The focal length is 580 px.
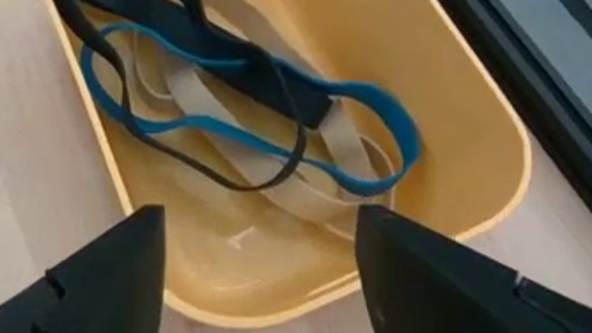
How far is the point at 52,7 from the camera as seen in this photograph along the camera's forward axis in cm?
22.0

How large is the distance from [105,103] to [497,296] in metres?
0.21

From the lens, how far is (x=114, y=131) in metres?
0.26

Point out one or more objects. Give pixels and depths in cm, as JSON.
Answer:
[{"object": "yellow bin", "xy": [440, 57], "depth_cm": 23.7}]

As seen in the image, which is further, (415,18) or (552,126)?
(552,126)

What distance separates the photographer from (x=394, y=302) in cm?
9.4

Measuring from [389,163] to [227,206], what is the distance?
7.5 centimetres

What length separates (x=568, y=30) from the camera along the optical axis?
156.7 cm

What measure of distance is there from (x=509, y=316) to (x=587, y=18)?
68.56 inches

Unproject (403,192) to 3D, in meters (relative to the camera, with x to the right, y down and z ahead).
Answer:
(0.045, 0.011, 0.263)

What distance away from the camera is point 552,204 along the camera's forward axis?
1.000 feet

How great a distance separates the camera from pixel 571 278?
0.956 ft

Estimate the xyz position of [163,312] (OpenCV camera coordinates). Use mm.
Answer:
(-55, 60, 236)

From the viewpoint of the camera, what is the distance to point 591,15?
1608 millimetres

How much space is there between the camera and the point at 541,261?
29.1 cm

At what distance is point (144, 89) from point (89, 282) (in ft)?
0.66

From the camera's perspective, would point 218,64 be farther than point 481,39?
No

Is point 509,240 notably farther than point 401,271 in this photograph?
Yes
